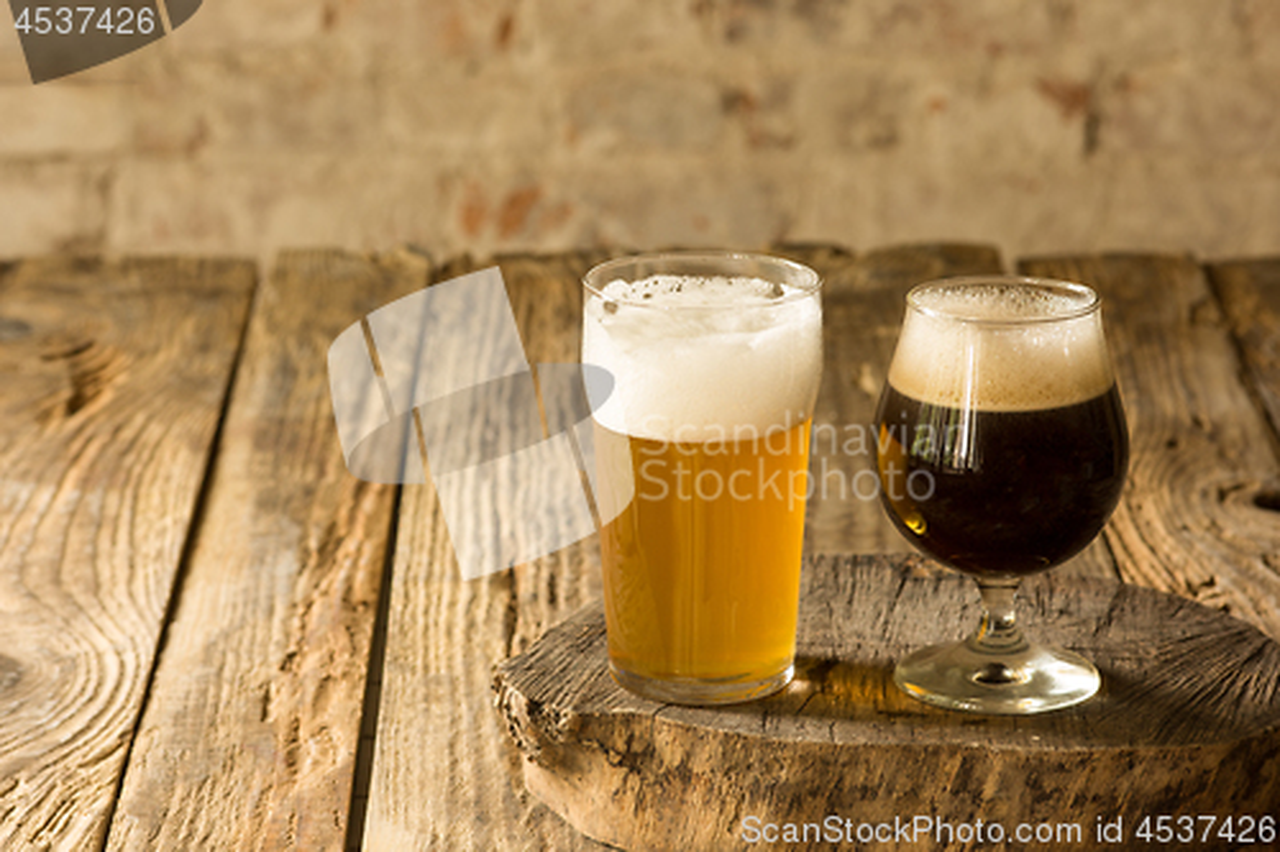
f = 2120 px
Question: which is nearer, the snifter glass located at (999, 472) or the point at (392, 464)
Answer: The closer one is the snifter glass located at (999, 472).

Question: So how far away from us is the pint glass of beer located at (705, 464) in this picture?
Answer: Maybe 70.4 cm.

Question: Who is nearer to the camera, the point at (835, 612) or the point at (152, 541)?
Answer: The point at (835, 612) is closer.

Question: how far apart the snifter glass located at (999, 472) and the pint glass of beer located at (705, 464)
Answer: About 10.0 cm, straight-line.

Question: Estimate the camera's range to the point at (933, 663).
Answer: The camera is 73.8 cm from the point at (933, 663).

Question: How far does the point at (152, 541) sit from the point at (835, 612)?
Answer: roughly 31.5 cm

